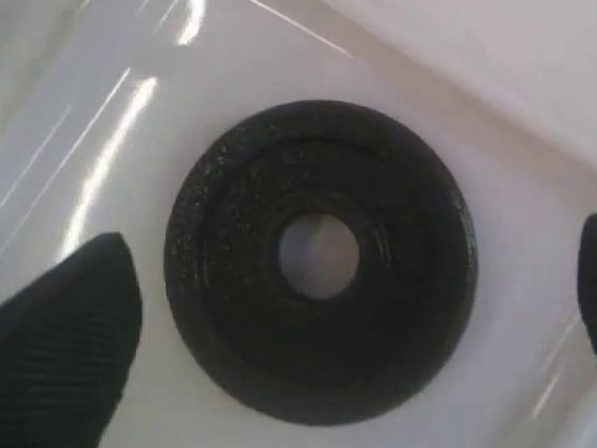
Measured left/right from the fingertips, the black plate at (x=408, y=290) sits nineteen millimetres right.
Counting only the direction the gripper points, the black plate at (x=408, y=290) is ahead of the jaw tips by forty-seven millimetres.
